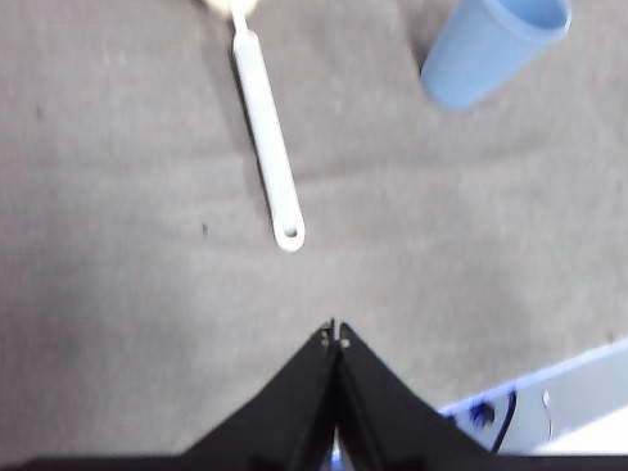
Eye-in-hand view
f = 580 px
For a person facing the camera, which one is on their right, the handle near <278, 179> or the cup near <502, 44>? The handle.
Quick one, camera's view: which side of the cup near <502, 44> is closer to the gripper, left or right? Left.
